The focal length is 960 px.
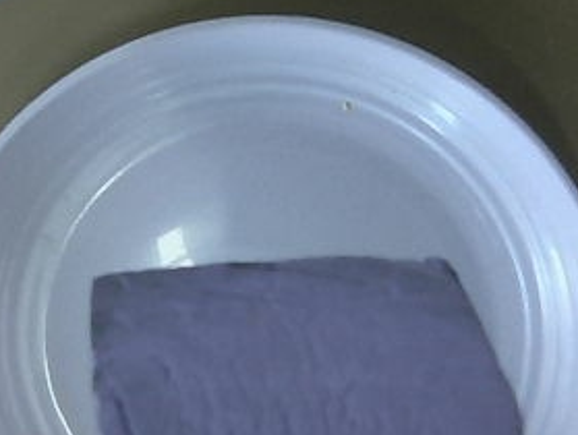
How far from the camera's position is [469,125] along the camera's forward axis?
269 mm

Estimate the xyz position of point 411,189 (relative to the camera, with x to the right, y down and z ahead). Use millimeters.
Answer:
(36, -8, 284)

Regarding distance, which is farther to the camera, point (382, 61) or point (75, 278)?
point (75, 278)

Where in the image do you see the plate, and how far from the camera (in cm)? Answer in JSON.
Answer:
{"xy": [48, 297], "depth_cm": 28.4}

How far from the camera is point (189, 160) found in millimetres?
280

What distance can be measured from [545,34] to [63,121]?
0.458 feet

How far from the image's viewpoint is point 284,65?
0.865ft

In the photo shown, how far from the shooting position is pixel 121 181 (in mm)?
279

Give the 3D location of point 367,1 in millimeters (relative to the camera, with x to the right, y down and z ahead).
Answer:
(23, -62, 276)

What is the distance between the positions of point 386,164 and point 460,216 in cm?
2.7

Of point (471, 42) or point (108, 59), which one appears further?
point (471, 42)

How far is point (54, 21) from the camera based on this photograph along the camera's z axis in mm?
275

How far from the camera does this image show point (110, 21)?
0.275 meters

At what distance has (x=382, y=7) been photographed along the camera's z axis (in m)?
0.277

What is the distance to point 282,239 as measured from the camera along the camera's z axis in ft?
0.938

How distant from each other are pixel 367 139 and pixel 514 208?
0.046 meters

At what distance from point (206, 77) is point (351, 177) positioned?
5.2 cm
